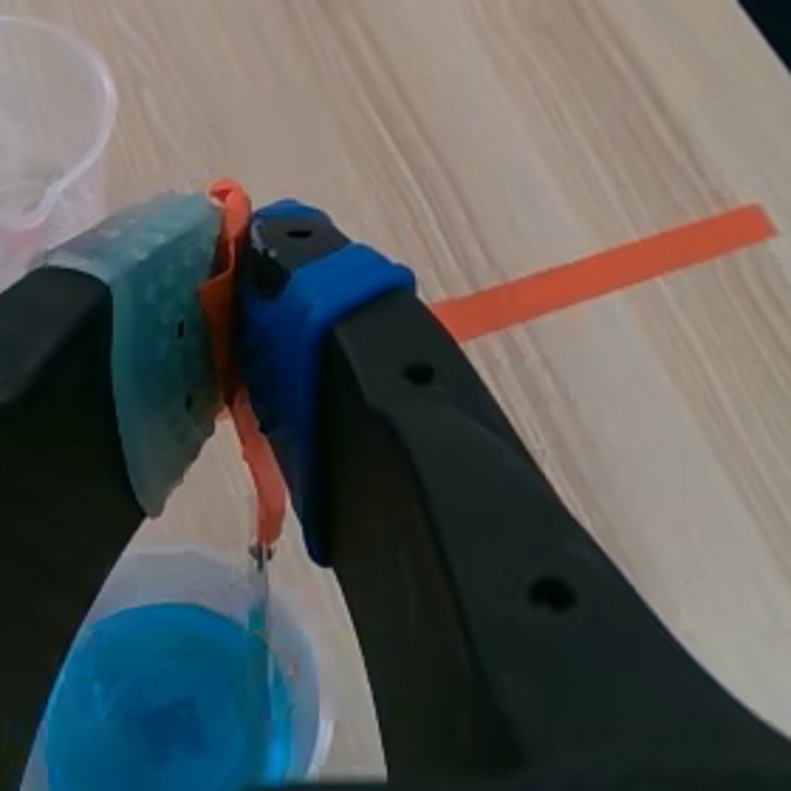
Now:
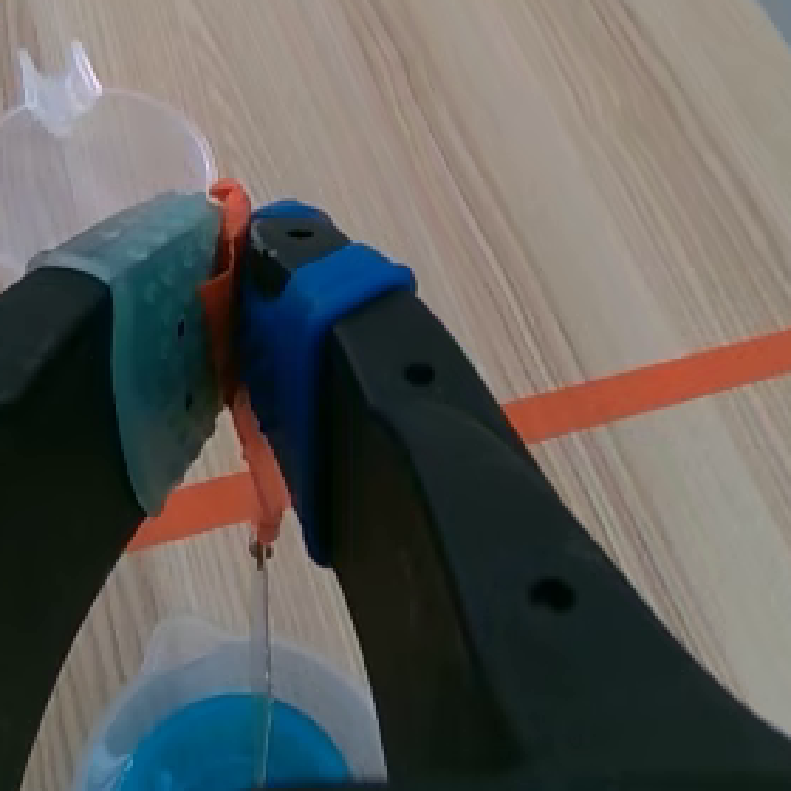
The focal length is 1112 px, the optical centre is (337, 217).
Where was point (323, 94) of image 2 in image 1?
[230, 13]
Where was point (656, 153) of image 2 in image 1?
[565, 56]
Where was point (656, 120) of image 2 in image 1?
[564, 22]
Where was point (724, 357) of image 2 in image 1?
[635, 252]
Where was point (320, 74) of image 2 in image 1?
out of view
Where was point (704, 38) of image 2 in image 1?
out of view
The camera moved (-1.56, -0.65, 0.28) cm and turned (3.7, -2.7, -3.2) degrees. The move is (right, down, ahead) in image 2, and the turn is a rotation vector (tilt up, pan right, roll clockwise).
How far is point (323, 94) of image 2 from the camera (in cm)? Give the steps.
Same point in image 1: (230, 13)
Lens distortion: small
Corrected for the turn = (230, 13) rotated by (-3.7, 2.7, 3.2) degrees = (293, 83)
Parallax in x = 293 - 323 = -30 px
Pixels from centre = 293 - 337 = -44 px
Depth = (focal length * move right - pixels from centre * move ahead) / parallax = (1112 * (-1.56) - (-44) * 0.28) / (-30) = (-1734.72 - (-12.32)) / (-30) = -1722.4 / (-30) = 57.4 cm
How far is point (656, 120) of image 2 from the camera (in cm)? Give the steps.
Same point in image 1: (564, 22)
Lens distortion: small
Corrected for the turn = (564, 22) rotated by (-3.7, 2.7, 3.2) degrees = (625, 108)
Parallax in x = 625 - 656 = -31 px
Pixels from centre = 625 - 337 = 288 px
Depth = (focal length * move right - pixels from centre * move ahead) / parallax = (1112 * (-1.56) - 288 * 0.28) / (-31) = (-1734.72 - 80.64) / (-31) = -1815.36 / (-31) = 58.6 cm
